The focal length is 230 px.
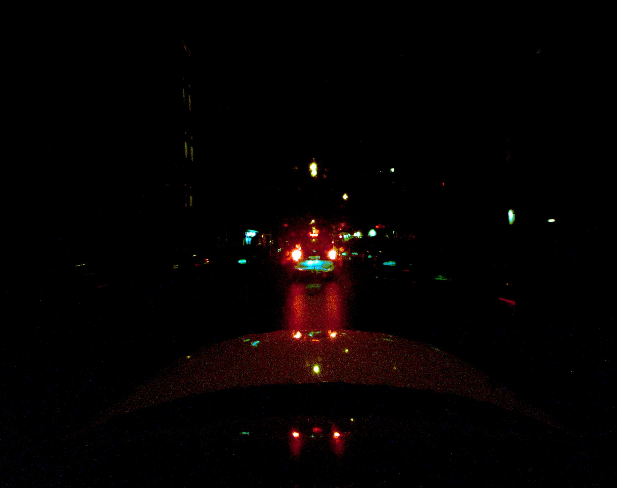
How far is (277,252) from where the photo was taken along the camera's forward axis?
1149 inches

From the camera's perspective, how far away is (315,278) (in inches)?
385

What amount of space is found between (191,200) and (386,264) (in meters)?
14.4

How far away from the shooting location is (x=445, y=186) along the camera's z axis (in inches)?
805

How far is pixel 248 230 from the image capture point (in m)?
24.9

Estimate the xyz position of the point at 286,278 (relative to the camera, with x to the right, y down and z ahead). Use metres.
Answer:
(-1.13, 1.52, 9.92)

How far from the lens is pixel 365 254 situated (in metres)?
11.1

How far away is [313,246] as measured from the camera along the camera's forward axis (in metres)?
9.98

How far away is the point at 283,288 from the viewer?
7853mm

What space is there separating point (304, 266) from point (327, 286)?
2.10 metres

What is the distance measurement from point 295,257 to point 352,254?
4.98 metres

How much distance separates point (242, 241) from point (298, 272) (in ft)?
55.6

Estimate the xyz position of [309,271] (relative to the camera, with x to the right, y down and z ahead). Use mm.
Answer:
(-129, 1219, 9865)

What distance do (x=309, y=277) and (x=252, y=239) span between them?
21.7 meters

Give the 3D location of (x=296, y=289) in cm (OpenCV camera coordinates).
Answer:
(-56, 153, 760)

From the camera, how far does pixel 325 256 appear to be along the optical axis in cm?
997

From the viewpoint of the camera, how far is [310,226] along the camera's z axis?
1005 cm
